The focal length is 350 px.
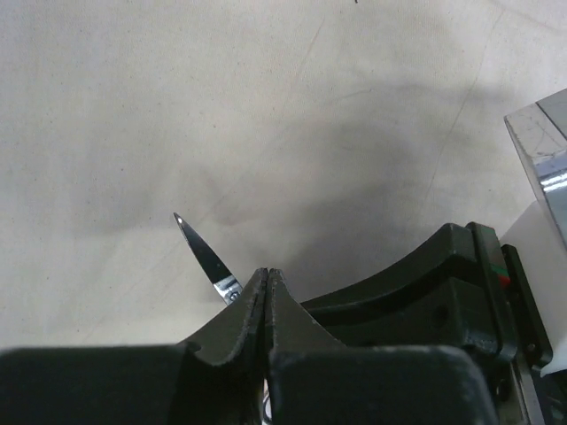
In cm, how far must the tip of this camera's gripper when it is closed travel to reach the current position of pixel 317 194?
5.4

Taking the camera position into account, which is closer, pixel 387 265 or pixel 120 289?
pixel 120 289

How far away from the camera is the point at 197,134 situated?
0.156m

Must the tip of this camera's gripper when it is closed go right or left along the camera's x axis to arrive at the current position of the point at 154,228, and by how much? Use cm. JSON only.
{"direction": "left", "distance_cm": 5.9}

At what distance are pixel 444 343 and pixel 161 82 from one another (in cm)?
14.3

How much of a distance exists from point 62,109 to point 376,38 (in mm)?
138

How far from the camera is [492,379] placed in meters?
0.099

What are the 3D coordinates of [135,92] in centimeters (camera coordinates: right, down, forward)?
(-6.4, -5.2, 14.4)

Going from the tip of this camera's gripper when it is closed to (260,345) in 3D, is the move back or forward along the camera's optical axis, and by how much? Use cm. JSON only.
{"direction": "back", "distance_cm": 7.2}

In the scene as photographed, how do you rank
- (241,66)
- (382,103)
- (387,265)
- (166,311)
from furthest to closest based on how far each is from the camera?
(387,265), (166,311), (382,103), (241,66)

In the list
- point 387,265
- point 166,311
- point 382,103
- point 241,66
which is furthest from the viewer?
point 387,265

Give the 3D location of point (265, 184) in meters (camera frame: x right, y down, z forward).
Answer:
(-0.012, -0.015, 0.173)

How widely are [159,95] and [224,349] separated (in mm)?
117

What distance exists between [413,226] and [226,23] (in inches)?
5.73

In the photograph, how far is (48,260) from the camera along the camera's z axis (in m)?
0.165

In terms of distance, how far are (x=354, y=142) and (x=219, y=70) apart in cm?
7.3

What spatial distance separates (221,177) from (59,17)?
0.284ft

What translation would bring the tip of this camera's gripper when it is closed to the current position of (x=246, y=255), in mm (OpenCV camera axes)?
(-15, -3, 40)

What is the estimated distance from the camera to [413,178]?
0.624 feet

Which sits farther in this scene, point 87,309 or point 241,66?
point 87,309

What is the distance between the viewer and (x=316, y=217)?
18.8cm

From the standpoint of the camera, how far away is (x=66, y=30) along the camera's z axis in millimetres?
130

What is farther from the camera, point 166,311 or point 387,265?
point 387,265

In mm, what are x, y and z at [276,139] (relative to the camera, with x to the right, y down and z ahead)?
(-6, -36, 165)

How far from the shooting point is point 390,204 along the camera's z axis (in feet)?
0.637

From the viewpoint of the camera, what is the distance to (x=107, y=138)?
149 mm

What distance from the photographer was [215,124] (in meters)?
0.156
